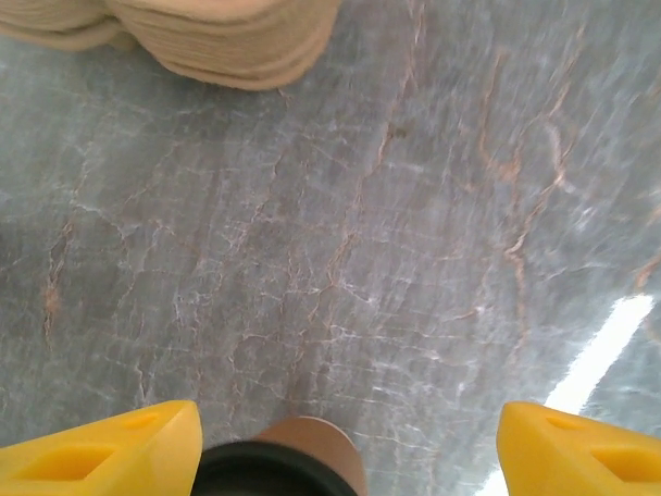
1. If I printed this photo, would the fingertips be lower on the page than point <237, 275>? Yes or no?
Yes
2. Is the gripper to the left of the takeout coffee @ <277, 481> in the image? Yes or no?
No
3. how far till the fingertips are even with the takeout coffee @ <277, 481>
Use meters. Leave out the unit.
0.027
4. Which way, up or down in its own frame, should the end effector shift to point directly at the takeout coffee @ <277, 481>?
down
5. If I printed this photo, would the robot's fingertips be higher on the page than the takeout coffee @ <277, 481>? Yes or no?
Yes
